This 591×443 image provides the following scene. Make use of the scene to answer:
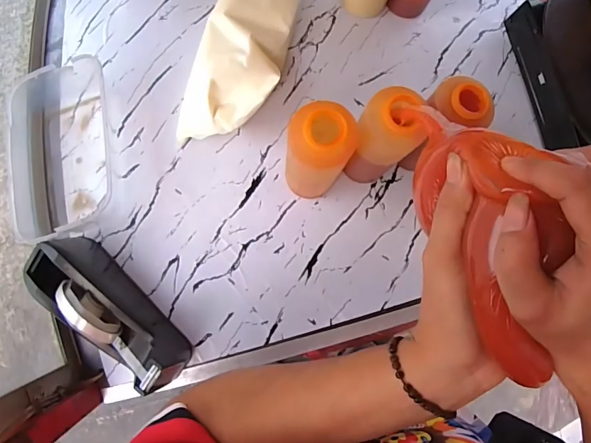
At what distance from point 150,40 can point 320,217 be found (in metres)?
0.335

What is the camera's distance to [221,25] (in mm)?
489

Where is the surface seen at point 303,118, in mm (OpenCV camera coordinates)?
(4, -83, 350)

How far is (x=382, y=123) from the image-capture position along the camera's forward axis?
357 mm

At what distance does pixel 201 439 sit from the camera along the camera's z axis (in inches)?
11.16

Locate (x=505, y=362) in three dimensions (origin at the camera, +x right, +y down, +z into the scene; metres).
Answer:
(0.115, 0.081, 0.216)

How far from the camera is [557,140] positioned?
51.1 centimetres

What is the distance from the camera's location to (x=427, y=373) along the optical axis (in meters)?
0.234

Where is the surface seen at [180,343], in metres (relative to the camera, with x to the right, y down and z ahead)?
(-0.140, 0.137, 0.488)

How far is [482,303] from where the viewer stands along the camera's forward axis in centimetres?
20.5

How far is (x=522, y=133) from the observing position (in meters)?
0.549

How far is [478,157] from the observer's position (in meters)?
0.208

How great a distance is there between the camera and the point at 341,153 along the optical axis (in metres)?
0.355
